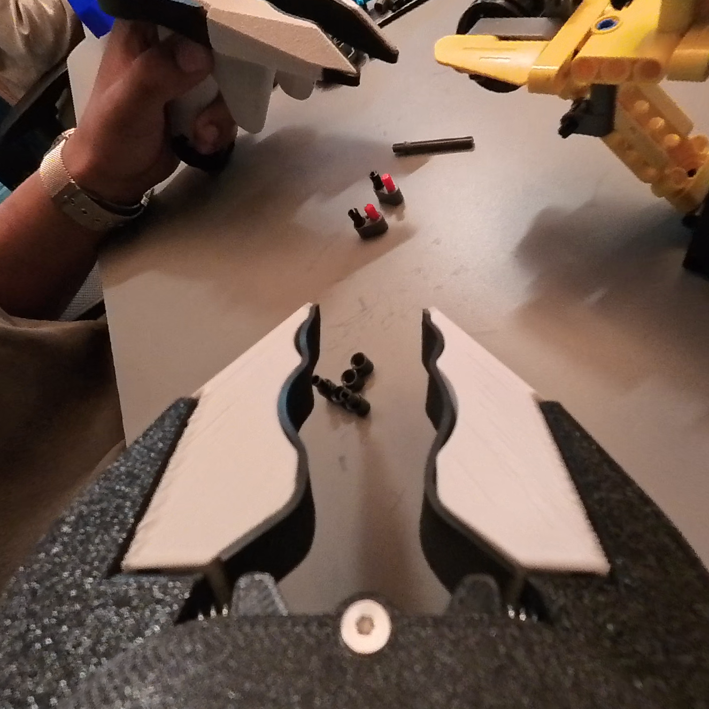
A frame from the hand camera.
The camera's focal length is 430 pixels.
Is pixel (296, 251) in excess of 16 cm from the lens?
Yes
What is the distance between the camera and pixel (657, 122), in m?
0.14 m
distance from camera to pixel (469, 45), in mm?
131 mm
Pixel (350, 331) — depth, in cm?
20 cm
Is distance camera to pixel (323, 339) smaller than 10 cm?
No
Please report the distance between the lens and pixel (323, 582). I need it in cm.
16 cm
